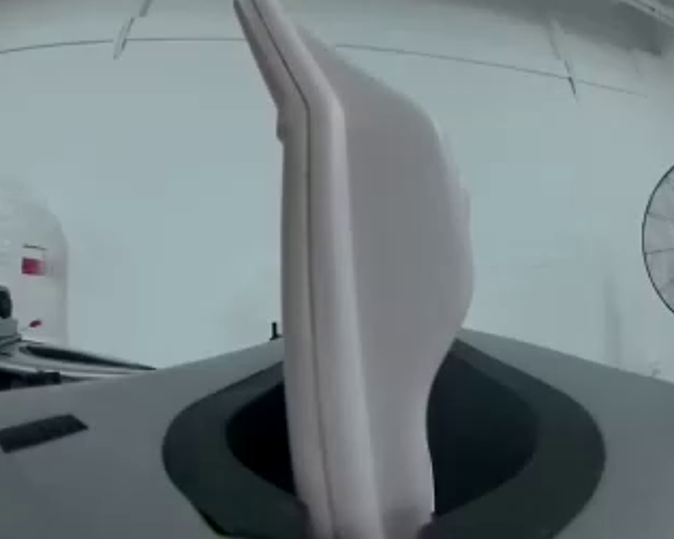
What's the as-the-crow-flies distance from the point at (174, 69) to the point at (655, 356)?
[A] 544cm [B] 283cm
B
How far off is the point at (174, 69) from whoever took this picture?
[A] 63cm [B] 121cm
B
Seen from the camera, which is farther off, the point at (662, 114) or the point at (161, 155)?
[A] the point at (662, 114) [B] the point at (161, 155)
A
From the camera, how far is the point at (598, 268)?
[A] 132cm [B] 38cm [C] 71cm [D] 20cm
A
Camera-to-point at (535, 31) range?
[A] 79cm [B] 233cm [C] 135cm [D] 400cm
C
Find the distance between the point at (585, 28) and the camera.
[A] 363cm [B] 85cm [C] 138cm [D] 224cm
C
